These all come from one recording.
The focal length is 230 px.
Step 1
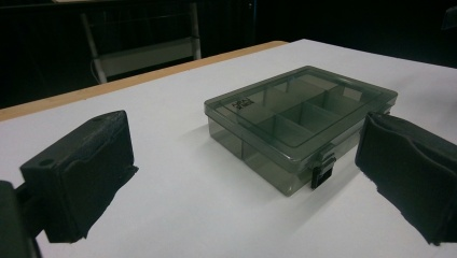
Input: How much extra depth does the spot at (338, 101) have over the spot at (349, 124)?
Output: Approx. 64 mm.
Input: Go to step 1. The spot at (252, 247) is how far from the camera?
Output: Approx. 173 mm.
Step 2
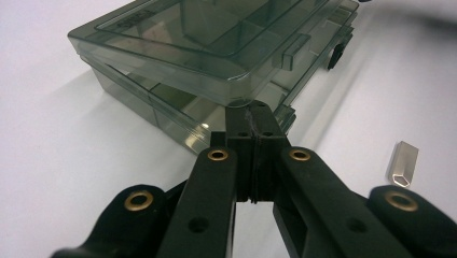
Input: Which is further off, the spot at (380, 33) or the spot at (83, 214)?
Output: The spot at (380, 33).
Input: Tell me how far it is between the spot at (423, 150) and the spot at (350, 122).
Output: Approx. 55 mm.
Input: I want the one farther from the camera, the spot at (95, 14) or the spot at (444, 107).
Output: The spot at (95, 14).
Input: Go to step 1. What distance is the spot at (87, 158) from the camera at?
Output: Approx. 65 mm.
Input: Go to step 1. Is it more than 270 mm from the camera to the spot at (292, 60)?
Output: Yes.
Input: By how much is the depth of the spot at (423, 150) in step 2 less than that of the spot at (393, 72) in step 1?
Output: 298 mm.
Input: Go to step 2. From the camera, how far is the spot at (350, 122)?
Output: Approx. 183 mm.
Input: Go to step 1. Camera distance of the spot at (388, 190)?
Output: Approx. 73 mm.
